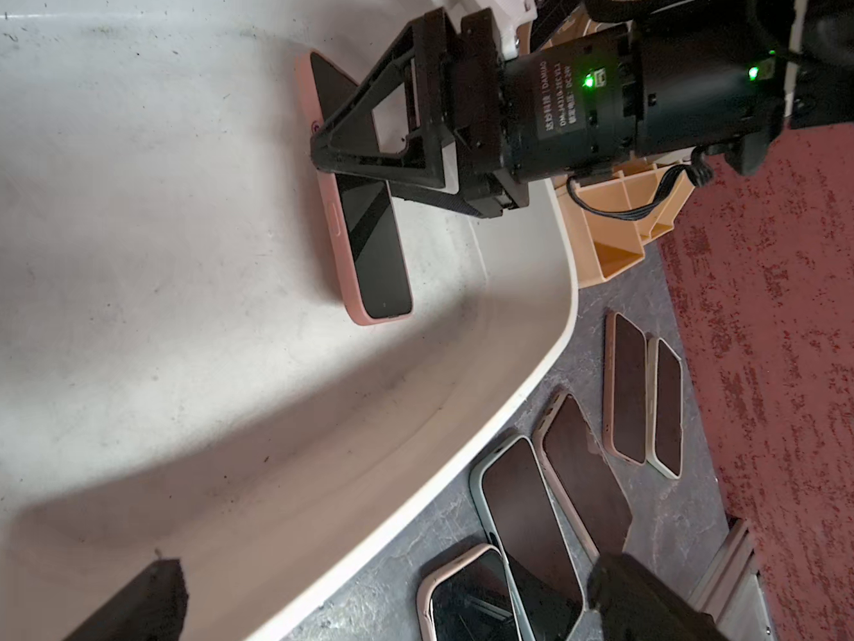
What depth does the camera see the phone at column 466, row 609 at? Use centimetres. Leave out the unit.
28.0
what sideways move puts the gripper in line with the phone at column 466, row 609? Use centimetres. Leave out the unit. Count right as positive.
4.9
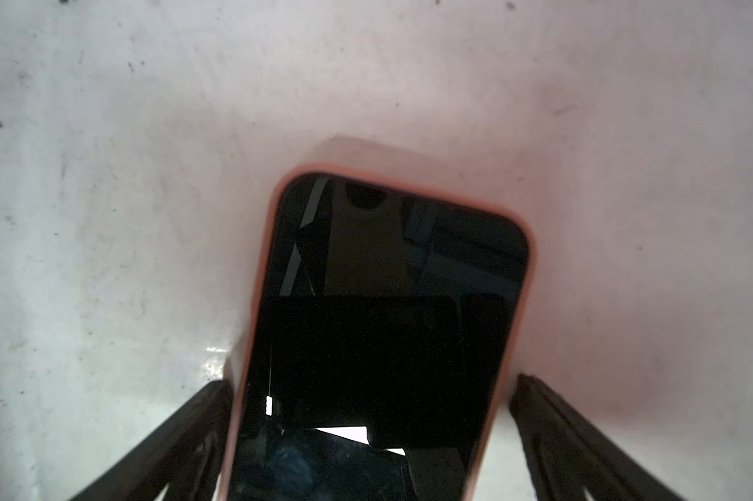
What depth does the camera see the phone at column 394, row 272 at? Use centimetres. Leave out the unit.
9.1
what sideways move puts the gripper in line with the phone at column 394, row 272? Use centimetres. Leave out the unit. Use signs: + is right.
0.7
